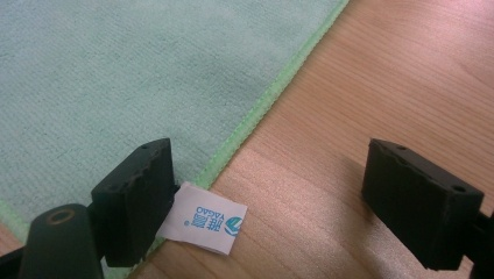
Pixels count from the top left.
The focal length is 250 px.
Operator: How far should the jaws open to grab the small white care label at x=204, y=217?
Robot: 2.5 cm
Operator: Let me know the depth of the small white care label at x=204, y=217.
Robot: 8.5 cm
